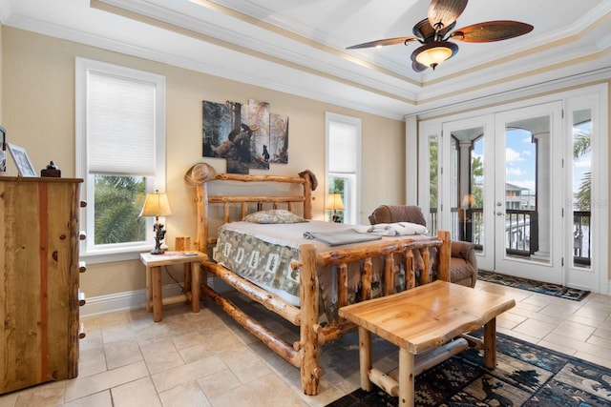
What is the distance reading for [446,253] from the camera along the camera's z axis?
2.62m

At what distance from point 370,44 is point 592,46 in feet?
9.25

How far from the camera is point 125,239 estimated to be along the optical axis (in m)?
3.28

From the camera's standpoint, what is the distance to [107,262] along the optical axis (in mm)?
3092

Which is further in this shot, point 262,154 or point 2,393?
point 262,154

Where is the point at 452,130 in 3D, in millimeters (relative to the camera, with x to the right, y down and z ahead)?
(2562, -1277, 5277)

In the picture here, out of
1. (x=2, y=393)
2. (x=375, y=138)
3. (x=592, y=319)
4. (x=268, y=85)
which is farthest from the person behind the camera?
(x=375, y=138)

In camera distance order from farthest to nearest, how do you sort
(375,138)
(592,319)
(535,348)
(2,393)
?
(375,138)
(592,319)
(535,348)
(2,393)

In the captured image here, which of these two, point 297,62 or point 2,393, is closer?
point 2,393

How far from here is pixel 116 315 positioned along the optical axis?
3.03 m

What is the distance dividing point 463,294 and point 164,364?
2.20 meters

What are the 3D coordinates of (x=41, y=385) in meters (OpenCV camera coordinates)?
(-1.67, 1.15, 1.92)

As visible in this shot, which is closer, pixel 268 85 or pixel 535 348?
pixel 535 348

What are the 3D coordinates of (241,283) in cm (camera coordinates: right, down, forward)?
(-56, 70, 264)

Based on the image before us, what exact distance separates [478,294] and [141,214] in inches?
119

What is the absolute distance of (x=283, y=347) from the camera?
2.03 meters

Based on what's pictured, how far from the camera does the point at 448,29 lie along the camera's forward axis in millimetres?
2367

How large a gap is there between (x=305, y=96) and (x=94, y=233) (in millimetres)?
3199

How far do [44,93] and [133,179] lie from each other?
1045 millimetres

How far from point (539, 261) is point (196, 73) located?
5263 millimetres

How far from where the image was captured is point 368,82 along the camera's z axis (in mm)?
4410

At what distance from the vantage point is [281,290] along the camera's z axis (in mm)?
2139

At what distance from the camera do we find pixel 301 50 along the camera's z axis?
3523 mm
